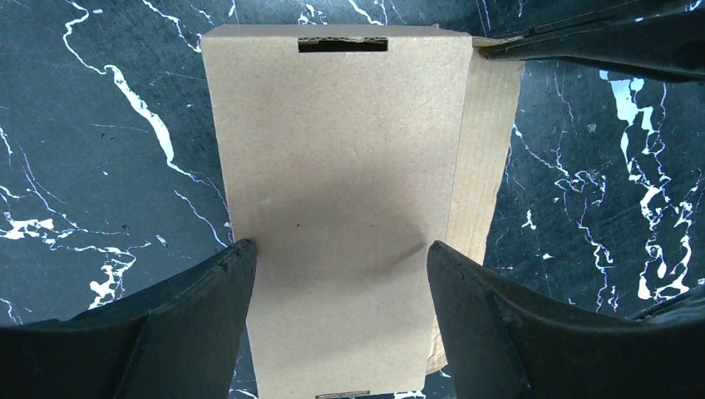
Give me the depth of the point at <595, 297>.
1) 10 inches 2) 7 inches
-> 1) 10 inches
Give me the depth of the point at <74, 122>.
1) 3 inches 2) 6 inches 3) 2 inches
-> 2) 6 inches
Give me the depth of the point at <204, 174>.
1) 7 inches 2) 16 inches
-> 1) 7 inches
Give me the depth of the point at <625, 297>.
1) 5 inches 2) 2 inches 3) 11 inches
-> 3) 11 inches
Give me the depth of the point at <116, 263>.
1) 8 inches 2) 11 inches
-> 1) 8 inches
